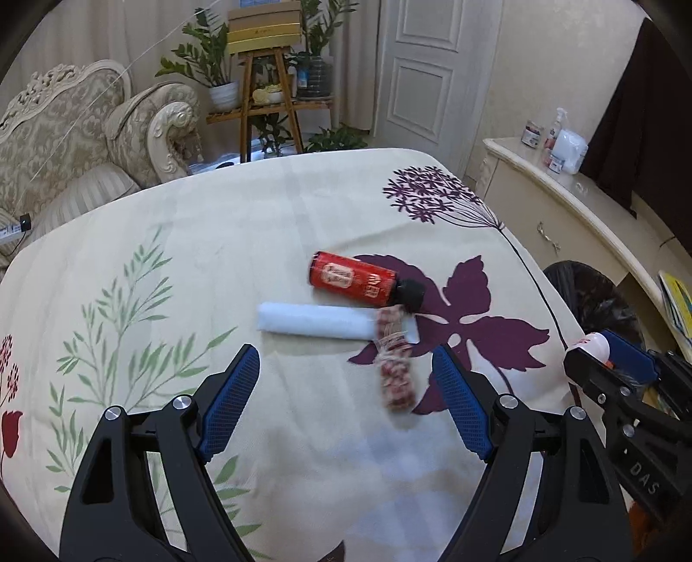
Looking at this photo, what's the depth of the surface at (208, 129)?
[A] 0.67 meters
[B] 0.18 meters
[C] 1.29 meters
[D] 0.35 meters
C
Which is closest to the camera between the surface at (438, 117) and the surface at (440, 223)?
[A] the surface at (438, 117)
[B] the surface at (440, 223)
B
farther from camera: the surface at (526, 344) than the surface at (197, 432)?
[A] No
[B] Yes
B
